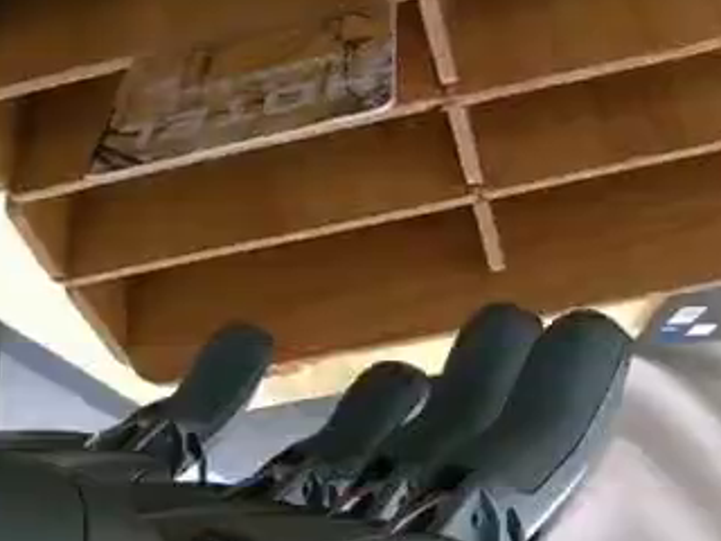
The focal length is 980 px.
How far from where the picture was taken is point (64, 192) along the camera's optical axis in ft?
0.70

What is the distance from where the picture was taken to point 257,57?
178 mm

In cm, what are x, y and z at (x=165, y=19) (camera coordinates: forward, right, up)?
(19.2, -3.8, 4.9)

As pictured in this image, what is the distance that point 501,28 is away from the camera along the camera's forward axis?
0.642ft

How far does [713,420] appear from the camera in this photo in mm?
748

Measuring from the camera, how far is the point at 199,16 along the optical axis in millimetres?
190

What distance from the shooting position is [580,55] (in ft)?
0.62

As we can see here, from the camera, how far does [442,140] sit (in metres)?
0.22

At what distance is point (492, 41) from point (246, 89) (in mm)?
54

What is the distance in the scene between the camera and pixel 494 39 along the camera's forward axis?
0.20 m

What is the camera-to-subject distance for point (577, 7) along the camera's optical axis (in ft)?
0.64

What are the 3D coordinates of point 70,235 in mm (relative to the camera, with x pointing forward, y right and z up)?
(232, -68, 8)

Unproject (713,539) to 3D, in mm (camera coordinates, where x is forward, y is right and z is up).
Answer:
(700, 258, -197)

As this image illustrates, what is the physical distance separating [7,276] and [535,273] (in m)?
0.34

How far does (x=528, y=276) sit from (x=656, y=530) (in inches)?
21.23
